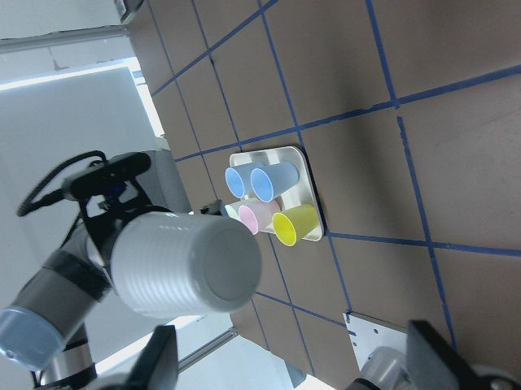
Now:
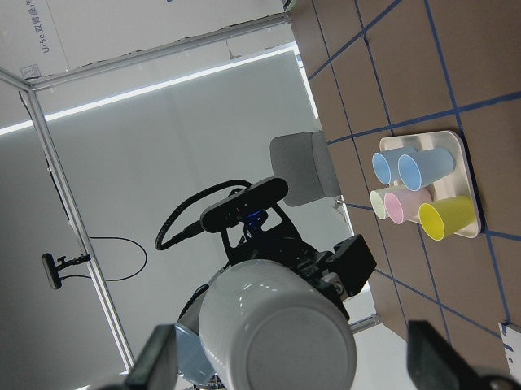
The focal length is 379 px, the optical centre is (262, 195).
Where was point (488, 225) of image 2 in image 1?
[329, 228]
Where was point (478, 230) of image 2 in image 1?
[321, 233]
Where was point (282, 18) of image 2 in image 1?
[120, 30]
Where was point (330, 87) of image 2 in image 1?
[176, 104]
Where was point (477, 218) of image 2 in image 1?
[320, 222]
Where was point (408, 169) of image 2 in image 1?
[260, 182]
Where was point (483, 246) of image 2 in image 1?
[326, 247]
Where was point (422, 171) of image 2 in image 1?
[273, 183]
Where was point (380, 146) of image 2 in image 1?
[230, 162]
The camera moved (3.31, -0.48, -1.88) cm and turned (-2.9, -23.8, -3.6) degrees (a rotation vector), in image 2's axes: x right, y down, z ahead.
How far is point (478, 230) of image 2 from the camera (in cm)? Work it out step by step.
In image 1: (321, 233)
Lens distortion: small
Without the rotation = (321, 233) rotated by (2.9, 23.8, 3.6) degrees = (501, 228)
Shift in x = 501 − 478 = 23 px
Pixels from centre = 501 − 262 = 239 px
Depth = (focal length × move right − pixels from centre × move ahead) ÷ shift = (379 × 3.31 − 239 × (-1.88)) ÷ 23 = (1254.49 − (-449.32)) ÷ 23 = 1703.81 ÷ 23 = 74.1 cm
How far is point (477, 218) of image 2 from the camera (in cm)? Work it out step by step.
In image 1: (320, 222)
Lens distortion: small
Without the rotation = (320, 222) rotated by (2.9, 23.8, 3.6) degrees = (501, 215)
Shift in x = 501 − 477 = 24 px
Pixels from centre = 501 − 262 = 239 px
Depth = (focal length × move right − pixels from centre × move ahead) ÷ shift = (379 × 3.31 − 239 × (-1.88)) ÷ 24 = (1254.49 − (-449.32)) ÷ 24 = 1703.81 ÷ 24 = 71.0 cm
